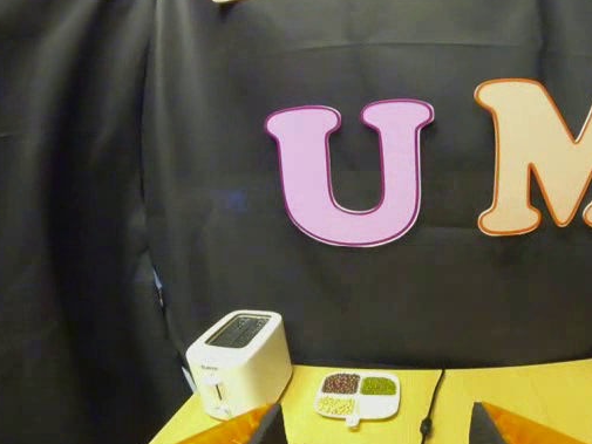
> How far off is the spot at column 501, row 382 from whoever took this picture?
Approximately 58.4 cm.
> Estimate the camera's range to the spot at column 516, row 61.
Around 49.1 cm.
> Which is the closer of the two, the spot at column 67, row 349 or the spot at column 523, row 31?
That would be the spot at column 523, row 31.
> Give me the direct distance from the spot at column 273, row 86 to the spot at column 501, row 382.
I'd say 79.2 cm.
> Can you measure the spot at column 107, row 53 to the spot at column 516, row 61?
Straight line: 83.8 cm.
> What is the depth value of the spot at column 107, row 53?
70.1 cm from the camera.
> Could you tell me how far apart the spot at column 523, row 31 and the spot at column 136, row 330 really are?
Looks like 106.5 cm.
